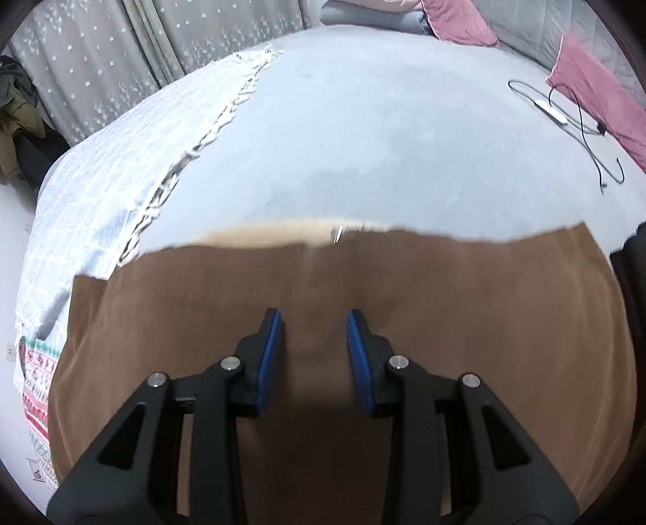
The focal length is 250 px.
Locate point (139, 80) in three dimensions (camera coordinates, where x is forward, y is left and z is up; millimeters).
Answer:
(984, 1109, 1121)

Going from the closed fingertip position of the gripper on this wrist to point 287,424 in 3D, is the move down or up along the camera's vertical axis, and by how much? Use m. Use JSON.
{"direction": "down", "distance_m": 0.037}

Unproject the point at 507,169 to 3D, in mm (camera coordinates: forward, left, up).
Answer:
(221, -239, 106)

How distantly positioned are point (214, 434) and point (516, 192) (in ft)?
1.054

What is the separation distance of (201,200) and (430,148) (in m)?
0.269

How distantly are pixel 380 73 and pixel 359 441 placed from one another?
54.8 cm

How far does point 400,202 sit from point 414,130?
0.137m

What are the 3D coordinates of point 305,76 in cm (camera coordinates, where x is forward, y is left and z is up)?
(40.3, 1.5, 35.8)

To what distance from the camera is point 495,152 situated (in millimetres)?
237

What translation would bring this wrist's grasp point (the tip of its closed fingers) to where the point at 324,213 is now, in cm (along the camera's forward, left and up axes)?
(8.4, -1.1, 7.2)

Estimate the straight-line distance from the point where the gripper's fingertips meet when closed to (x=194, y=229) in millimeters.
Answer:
165

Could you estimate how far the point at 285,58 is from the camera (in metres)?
0.507

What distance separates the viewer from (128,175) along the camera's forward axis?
31.2 centimetres

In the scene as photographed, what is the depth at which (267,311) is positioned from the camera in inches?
4.17

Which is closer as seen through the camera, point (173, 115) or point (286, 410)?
point (286, 410)

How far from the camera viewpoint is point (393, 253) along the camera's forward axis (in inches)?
4.72

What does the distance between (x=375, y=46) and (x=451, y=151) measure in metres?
0.555

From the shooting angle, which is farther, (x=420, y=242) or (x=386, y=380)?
(x=420, y=242)

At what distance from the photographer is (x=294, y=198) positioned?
23.0cm

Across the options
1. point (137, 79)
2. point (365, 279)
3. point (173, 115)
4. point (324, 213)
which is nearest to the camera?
point (365, 279)

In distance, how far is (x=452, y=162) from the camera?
233 millimetres

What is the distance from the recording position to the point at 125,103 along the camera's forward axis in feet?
3.329

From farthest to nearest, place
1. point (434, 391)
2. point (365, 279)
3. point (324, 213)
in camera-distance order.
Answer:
point (324, 213)
point (365, 279)
point (434, 391)

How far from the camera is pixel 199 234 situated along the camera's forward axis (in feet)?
0.735

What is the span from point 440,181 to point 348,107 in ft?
0.614

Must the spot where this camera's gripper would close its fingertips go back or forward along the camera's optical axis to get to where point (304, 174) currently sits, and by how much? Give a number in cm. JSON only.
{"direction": "forward", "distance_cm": 11.7}

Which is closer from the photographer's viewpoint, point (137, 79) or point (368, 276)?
point (368, 276)
